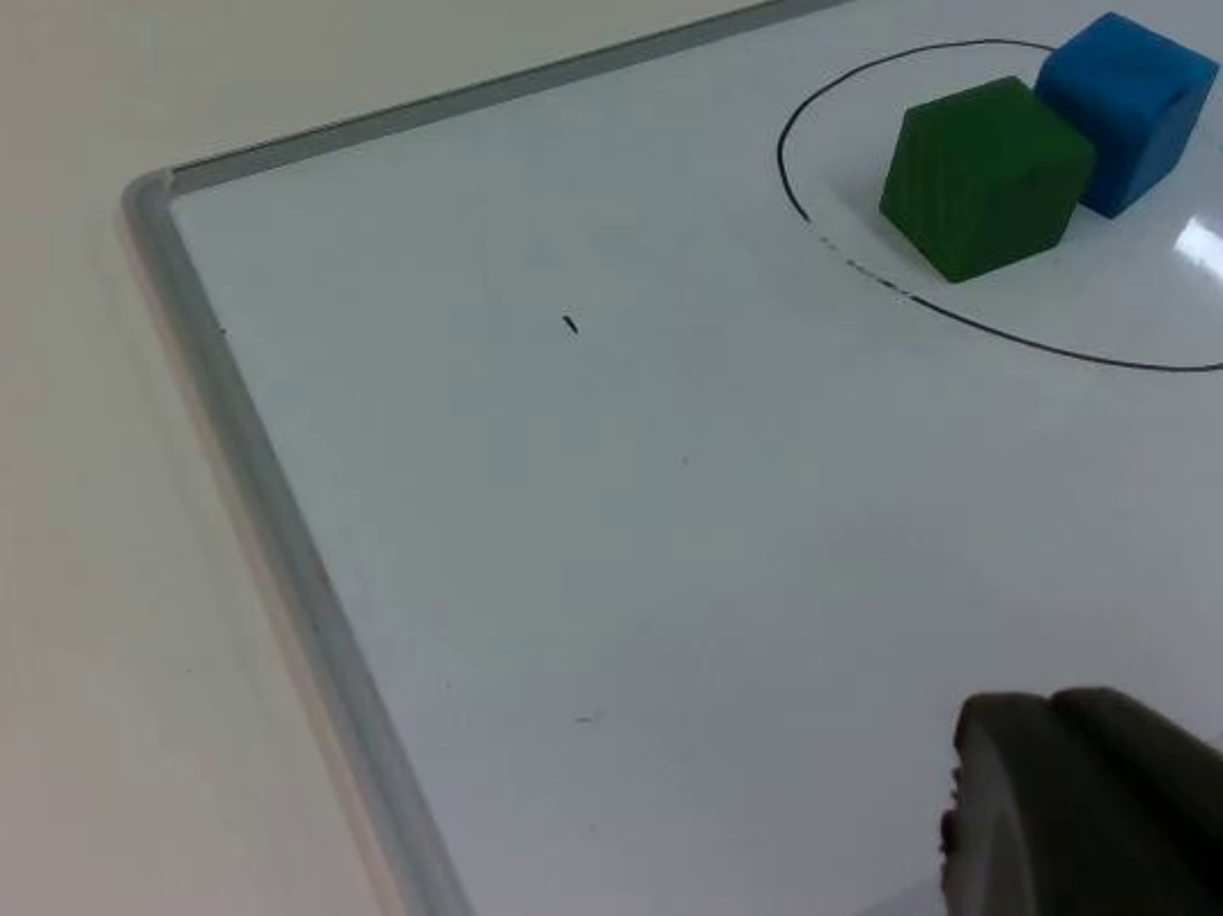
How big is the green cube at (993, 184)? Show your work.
Real size ≈ 7.6 cm
Edge pixels: (916, 107), (1052, 244)
Size in the image = √((1052 - 916)² + (244 - 107)²) = 193 px
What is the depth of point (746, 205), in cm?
57.0
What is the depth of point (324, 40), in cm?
65.5
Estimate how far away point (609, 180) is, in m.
0.582
